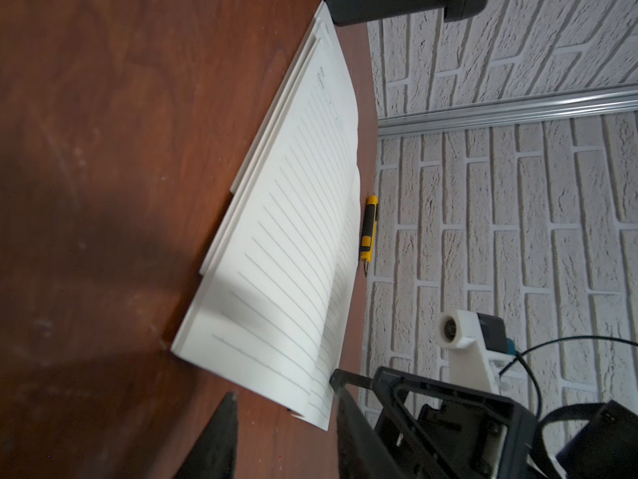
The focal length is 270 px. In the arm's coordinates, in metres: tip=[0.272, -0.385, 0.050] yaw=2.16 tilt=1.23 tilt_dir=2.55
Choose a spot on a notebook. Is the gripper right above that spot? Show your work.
Notebook: at (261, 331)
Spot straight below the gripper: (220, 381)
Error right in the picture ≈ 0.028 m
Error up in the picture ≈ 0.009 m
Picture right, in the arm's axes = (cos(yaw), sin(yaw)) = (cos(2.16), sin(2.16)) = (-0.556, 0.831)
Picture up, in the arm's axes = (-sin(yaw), cos(yaw)) = (-0.831, -0.556)
Move = error right × picture right + error up × picture up = 0.028 × (-0.556, 0.831) + 0.009 × (-0.831, -0.556) = (-0.023, 0.018) m
Target = tip + move = (0.272, -0.385) + (-0.023, 0.018) = (0.249, -0.367) m
Length of the move = √((-0.023)² + 0.018²) = 0.029 m
Lined up (within 0.02 m)? 0.029 ≥ 0.02, so no
